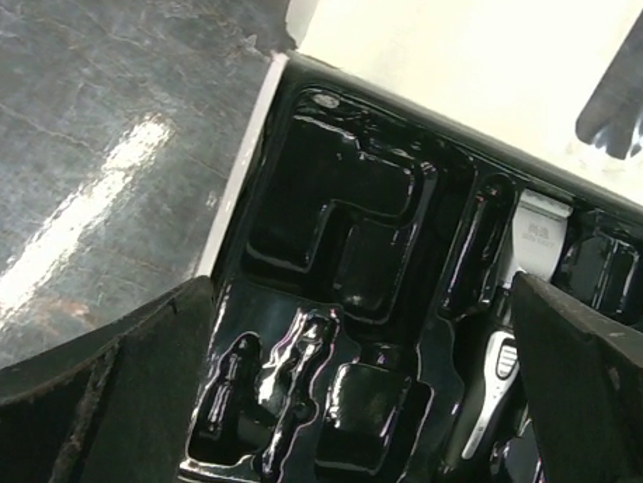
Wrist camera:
[request] Compute the depth of the spot at pixel x=612, y=97 in camera coordinates. In cm, please.
[reply] 26.2 centimeters.
[request] What's the range from the camera to the spot at pixel x=327, y=381 (cm)?
[reply] 27.2 centimeters.
[request] Between the spot at pixel x=572, y=51 and the spot at pixel x=287, y=407, what's the distance (cm)?
[reply] 21.8 centimeters.
[request] Of the two, the spot at pixel x=42, y=315 and the spot at pixel x=572, y=51, which one is farther back?
[reply] The spot at pixel x=42, y=315.
[request] The spot at pixel x=327, y=381 from the spot at pixel x=383, y=100, distance (cm)?
[reply] 14.0 centimeters.
[request] Please report the distance between the lens and the spot at pixel x=419, y=38. In cm, please.
[reply] 24.0 centimeters.
[request] Determine the distance from the spot at pixel x=419, y=38 to the spot at pixel x=42, y=315. In cm, please.
[reply] 22.9 centimeters.
